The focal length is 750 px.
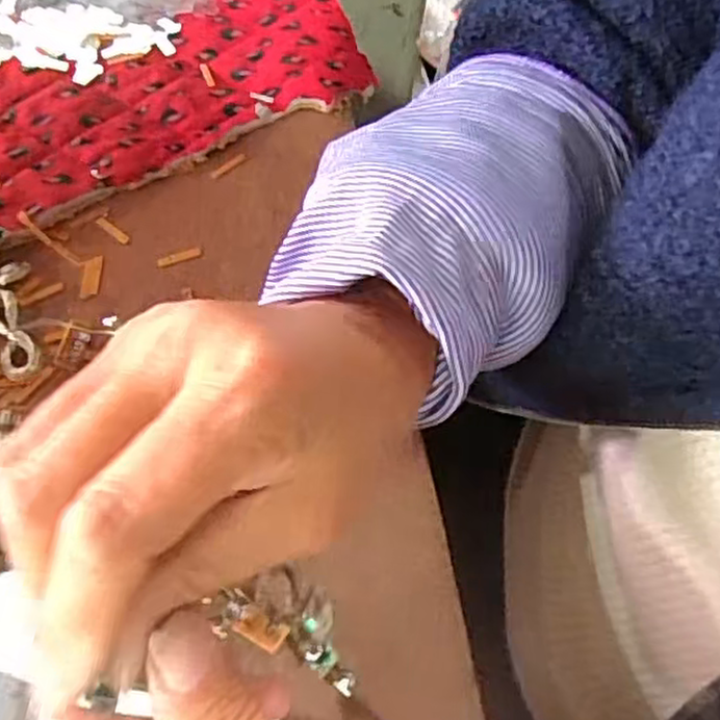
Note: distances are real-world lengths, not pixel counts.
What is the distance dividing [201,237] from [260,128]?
0.08 m

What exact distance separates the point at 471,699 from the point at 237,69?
0.34 metres

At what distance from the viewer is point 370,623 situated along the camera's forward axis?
304 mm

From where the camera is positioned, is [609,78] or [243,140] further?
[243,140]

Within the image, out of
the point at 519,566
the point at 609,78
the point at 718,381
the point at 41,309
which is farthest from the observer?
the point at 519,566

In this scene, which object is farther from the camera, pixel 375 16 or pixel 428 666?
pixel 375 16

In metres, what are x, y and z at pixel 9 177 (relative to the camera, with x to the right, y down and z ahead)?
(-0.187, -0.097, 0.380)

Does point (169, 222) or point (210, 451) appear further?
point (169, 222)

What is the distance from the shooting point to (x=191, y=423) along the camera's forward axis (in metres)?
0.17

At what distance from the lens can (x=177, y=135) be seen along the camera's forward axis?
0.40 m

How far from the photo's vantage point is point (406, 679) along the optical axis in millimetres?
298

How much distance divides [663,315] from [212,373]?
15.1cm

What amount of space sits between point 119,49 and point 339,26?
0.450 ft

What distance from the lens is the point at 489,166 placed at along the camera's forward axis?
0.847ft

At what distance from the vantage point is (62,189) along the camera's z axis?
377 millimetres

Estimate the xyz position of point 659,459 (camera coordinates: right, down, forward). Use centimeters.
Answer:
(11.6, 3.7, 30.8)

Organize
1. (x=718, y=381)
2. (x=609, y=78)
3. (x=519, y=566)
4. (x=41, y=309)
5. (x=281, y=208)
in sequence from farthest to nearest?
(x=519, y=566) → (x=281, y=208) → (x=41, y=309) → (x=609, y=78) → (x=718, y=381)

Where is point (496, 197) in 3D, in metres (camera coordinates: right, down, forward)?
(0.046, -0.056, 0.253)

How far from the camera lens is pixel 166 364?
17.7 cm

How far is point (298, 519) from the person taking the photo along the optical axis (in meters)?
0.20

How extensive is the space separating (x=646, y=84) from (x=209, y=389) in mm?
214

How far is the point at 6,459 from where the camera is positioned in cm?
17.5

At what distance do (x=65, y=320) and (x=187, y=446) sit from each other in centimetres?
21.9
